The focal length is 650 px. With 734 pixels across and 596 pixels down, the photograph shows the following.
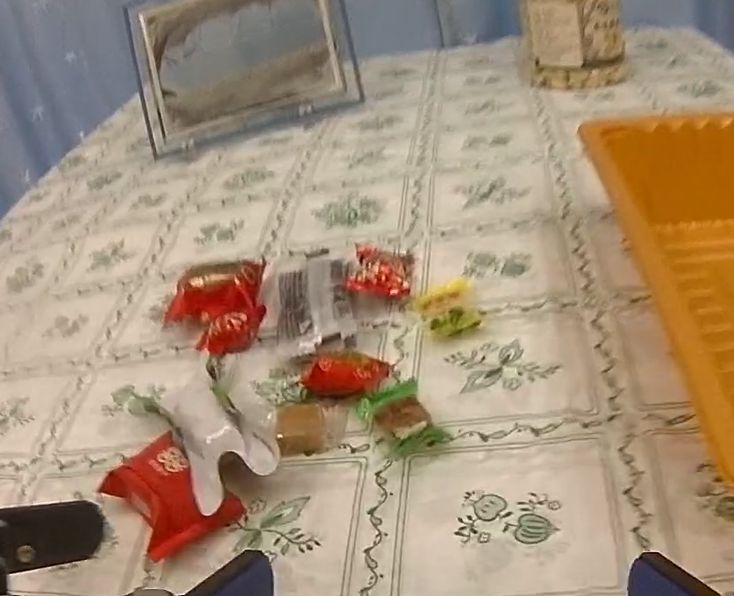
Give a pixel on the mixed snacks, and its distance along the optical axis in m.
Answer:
[321, 358], 0.309 m

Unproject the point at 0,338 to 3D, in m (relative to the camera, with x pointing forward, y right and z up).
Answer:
(0.463, -0.291, -0.021)

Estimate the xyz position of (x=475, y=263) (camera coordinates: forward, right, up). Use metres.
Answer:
(0.382, 0.063, 0.021)

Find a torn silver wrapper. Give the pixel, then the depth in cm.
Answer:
[214,436], 27.4 cm

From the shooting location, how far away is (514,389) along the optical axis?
29.1 cm

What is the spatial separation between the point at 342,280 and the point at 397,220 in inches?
3.78

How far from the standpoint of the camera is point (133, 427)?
335 mm

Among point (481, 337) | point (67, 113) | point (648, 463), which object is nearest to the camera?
point (648, 463)

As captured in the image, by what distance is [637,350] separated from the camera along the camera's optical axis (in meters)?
0.29

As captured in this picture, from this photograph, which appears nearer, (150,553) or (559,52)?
(150,553)

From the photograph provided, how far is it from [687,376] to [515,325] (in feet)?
0.46

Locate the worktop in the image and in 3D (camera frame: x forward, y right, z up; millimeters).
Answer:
(496, 570), at (218, 46, -97)

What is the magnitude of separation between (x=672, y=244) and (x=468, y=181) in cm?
16.1

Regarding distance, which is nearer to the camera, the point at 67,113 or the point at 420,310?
the point at 420,310

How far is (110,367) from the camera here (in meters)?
0.39

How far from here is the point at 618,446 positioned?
24.8 cm

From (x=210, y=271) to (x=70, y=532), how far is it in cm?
23.1

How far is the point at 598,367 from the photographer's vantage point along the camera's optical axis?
0.949 feet

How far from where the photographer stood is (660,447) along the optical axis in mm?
243

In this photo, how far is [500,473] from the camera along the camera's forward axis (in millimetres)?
254
